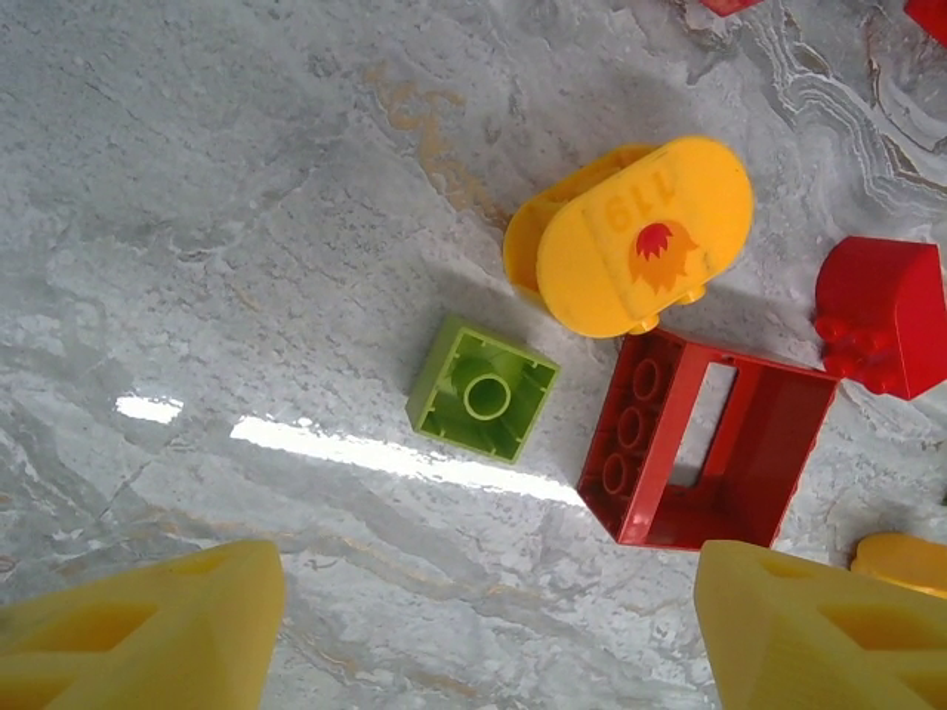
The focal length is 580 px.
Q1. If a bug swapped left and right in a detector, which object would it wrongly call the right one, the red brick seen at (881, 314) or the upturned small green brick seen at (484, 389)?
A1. The upturned small green brick.

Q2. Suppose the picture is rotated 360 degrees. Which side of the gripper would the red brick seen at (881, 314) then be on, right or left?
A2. Right.

